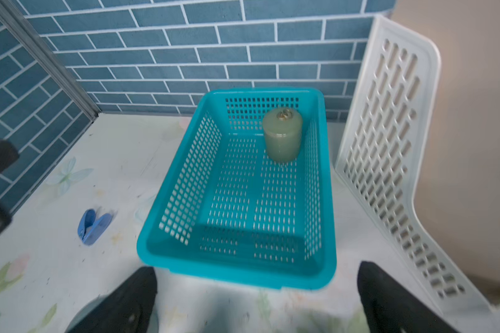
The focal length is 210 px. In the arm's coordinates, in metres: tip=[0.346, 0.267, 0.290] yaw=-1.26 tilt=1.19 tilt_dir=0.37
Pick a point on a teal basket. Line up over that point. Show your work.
Teal basket: pixel (238, 222)
Spot straight below the gripper: (277, 325)
Offset right in the image ≈ -0.062 m
Offset up in the image ≈ 0.147 m
Image right, in the arm's axes = (cos(yaw), sin(yaw)) = (cos(-1.26), sin(-1.26)) = (0.306, -0.952)
Image up, in the arm's axes = (-sin(yaw), cos(yaw)) = (0.952, 0.306)
Move = offset right × image right + offset up × image up = -0.062 × (0.306, -0.952) + 0.147 × (0.952, 0.306) = (0.121, 0.104) m
Goal = tip + move = (0.346, 0.267) + (0.121, 0.104) = (0.467, 0.371) m
Length of the move = √(0.121² + 0.104²) = 0.160 m
Lined up to begin with (within 0.02 m)? 0.160 ≥ 0.02, so no
